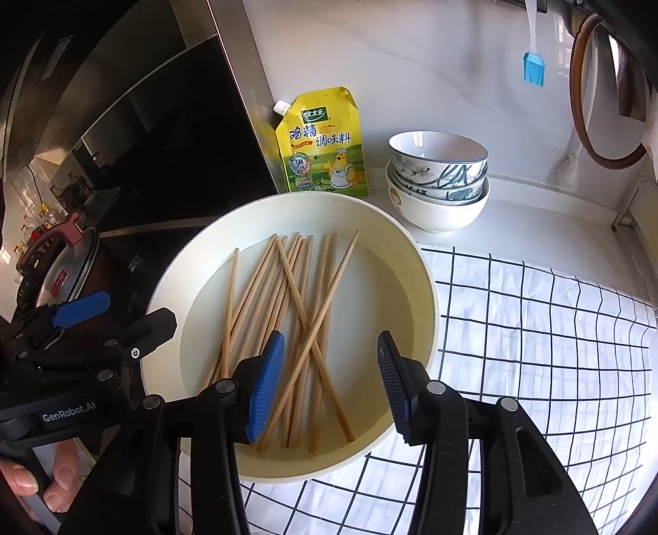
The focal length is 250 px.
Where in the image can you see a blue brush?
(534, 68)

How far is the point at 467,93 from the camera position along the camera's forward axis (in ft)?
0.757

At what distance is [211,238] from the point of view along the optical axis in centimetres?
28.9

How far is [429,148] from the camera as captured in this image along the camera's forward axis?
0.901ft

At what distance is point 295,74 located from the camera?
0.263m

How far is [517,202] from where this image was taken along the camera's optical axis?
1.083ft

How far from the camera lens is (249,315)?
26.7 cm

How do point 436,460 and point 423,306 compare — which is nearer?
point 436,460

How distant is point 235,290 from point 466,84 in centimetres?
40.5

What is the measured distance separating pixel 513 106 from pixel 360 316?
0.358 metres

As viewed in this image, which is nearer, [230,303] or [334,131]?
[230,303]

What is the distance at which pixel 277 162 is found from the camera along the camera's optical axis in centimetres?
34.5

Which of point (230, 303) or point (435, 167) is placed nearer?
point (435, 167)

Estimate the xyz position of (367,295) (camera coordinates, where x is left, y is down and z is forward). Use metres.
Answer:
(-0.038, 0.015, 0.257)

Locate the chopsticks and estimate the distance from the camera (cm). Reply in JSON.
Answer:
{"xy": [302, 312], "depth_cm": 24.7}

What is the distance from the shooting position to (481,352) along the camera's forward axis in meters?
0.222

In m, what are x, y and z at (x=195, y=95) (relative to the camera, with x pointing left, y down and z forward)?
(0.172, -0.235, 0.222)

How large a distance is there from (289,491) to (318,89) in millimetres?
480

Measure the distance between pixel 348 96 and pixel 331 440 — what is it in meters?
0.397

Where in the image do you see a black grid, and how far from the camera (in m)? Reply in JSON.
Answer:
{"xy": [534, 329], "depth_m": 0.218}
